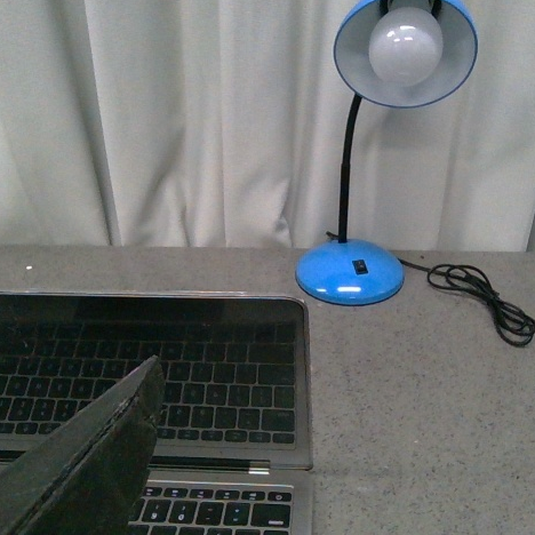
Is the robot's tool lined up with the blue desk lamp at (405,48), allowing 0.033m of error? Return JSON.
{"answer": false}
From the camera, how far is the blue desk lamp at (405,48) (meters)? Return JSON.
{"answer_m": 0.362}
